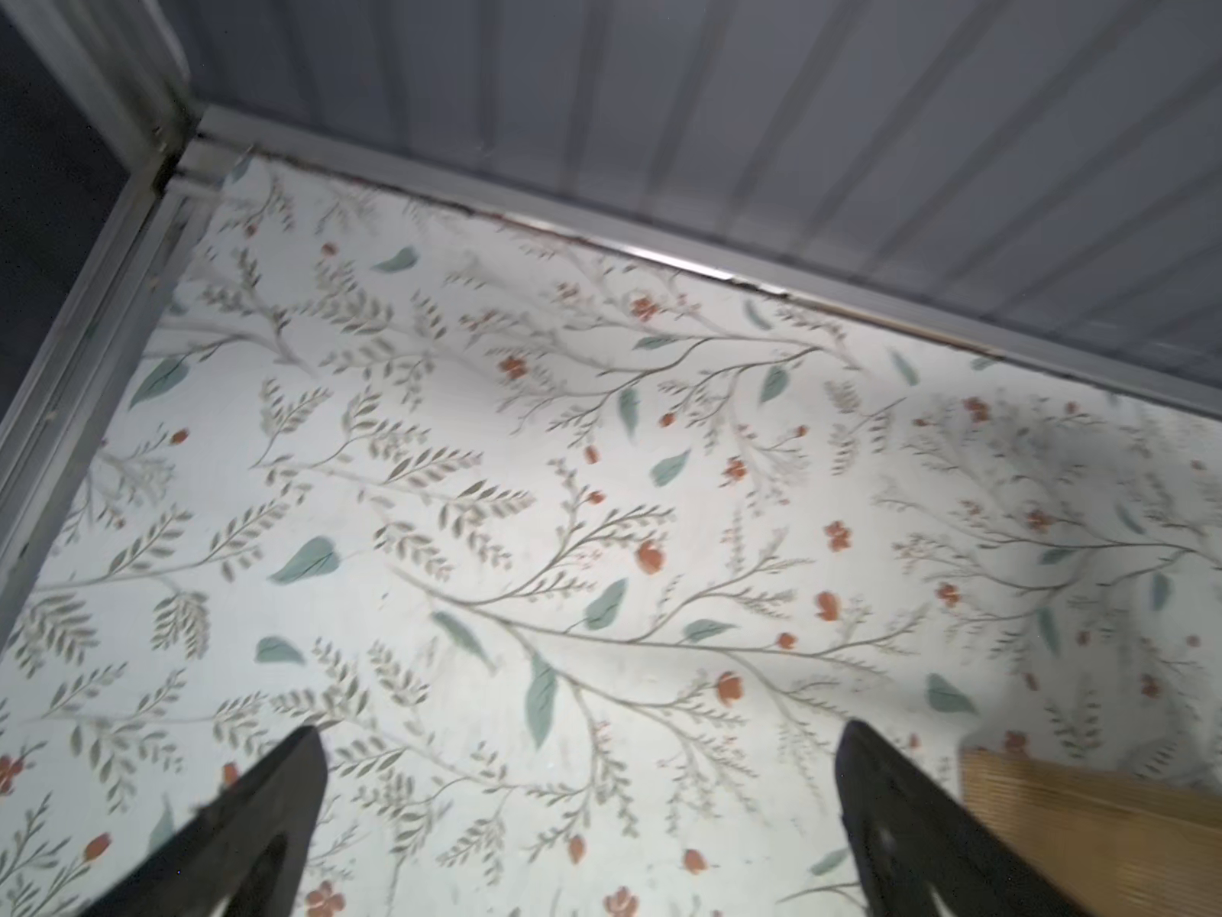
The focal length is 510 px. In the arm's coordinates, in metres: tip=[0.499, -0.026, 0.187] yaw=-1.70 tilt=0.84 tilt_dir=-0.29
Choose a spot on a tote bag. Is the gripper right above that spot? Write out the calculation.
Tote bag: at (1116, 834)
Where the gripper would land: (516, 694)
Offset right in the image ≈ 0.254 m
Offset up in the image ≈ -0.052 m
Image right, in the arm's axes = (cos(yaw), sin(yaw)) = (cos(-1.70), sin(-1.70)) = (-0.129, -0.992)
Image up, in the arm's axes = (-sin(yaw), cos(yaw)) = (0.992, -0.129)
Move = offset right × image right + offset up × image up = 0.254 × (-0.129, -0.992) + (-0.052) × (0.992, -0.129) = (-0.084, -0.245) m
Goal = tip + move = (0.499, -0.026) + (-0.084, -0.245) = (0.415, -0.271) m
Length of the move = √((-0.084)² + (-0.245)²) = 0.259 m
Lined up (within 0.02 m)? 0.259 ≥ 0.02, so no
